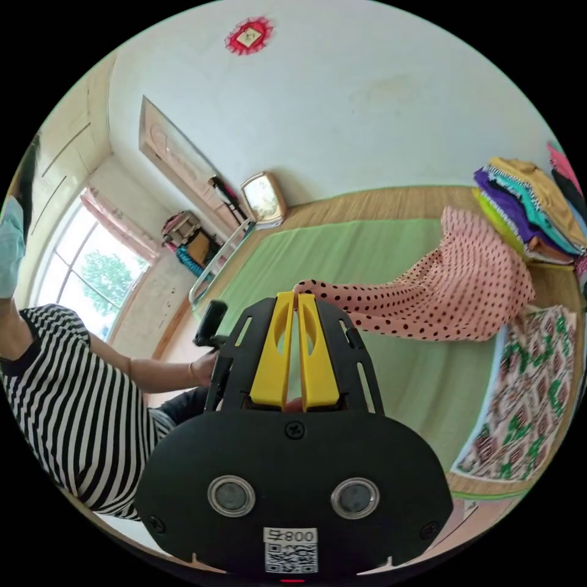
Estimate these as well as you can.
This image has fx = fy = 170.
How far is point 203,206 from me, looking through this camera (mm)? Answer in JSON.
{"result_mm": 1837}
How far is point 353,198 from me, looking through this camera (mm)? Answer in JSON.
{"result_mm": 756}
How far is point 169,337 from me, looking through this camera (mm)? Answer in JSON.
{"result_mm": 2743}
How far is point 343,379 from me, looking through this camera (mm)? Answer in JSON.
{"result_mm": 65}
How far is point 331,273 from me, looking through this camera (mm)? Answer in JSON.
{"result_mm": 556}
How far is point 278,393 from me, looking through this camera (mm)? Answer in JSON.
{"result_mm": 60}
